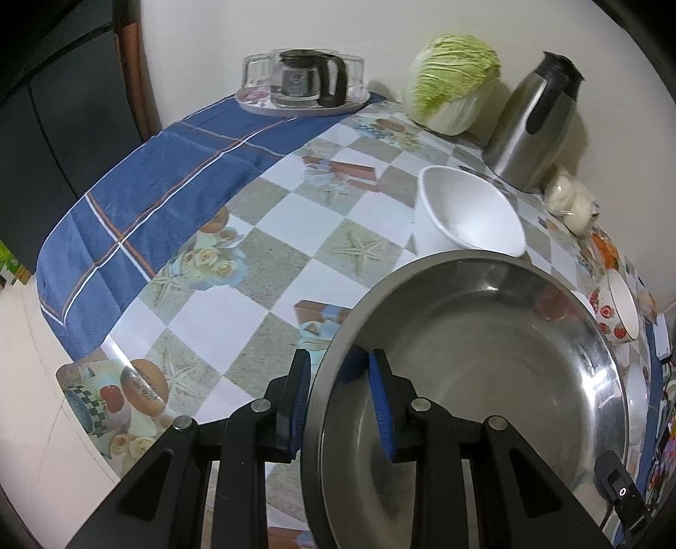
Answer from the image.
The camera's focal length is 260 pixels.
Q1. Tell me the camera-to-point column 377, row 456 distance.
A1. About 0.109 m.

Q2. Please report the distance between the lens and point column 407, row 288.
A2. About 0.136 m.

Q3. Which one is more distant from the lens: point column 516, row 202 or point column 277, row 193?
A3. Point column 516, row 202.

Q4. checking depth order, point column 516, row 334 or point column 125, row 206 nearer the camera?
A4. Point column 516, row 334.

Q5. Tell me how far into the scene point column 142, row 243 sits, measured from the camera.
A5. About 0.212 m.

